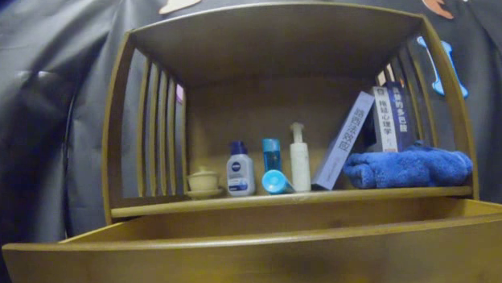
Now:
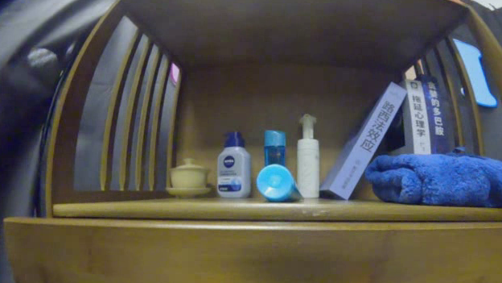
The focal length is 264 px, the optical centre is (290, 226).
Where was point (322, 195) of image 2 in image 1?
[312, 188]
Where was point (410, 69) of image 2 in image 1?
[381, 74]
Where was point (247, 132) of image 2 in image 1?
[248, 141]
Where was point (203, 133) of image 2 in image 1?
[209, 143]
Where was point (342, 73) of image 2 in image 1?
[322, 82]
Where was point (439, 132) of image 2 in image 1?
[403, 129]
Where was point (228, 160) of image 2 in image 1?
[235, 165]
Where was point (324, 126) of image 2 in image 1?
[310, 129]
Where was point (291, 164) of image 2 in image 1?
[286, 165]
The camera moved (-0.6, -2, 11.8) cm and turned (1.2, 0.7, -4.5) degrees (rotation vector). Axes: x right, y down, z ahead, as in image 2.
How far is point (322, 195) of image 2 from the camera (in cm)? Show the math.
In image 1: (312, 188)
Lens distortion: too large to triangulate
Depth ≈ 49.6 cm
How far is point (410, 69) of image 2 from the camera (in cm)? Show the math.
In image 1: (381, 74)
Lens distortion: too large to triangulate
Depth ≈ 47.5 cm
